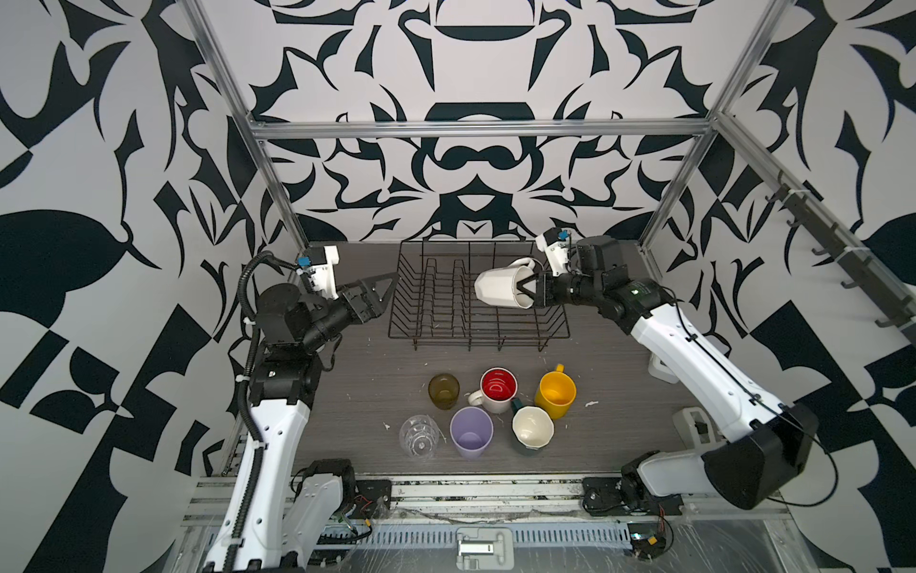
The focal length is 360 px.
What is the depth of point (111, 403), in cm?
58.6
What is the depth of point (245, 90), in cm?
89.1
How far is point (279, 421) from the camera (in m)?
0.462
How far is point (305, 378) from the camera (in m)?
0.507
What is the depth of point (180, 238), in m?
0.736
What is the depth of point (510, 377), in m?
0.850
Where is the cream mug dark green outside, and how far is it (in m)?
(533, 428), 0.842 m
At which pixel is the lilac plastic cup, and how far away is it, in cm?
(472, 428), 73.3 cm
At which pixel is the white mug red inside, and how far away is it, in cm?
(499, 385), 89.7 cm
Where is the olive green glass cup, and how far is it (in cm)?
(443, 390), 89.2 cm
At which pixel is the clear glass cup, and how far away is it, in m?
(419, 434), 0.836 m
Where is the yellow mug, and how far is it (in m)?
(556, 390), 0.882 m
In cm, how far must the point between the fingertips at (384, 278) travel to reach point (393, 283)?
5.6
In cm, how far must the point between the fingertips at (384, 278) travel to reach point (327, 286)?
11.1
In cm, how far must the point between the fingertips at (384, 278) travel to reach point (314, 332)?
16.4
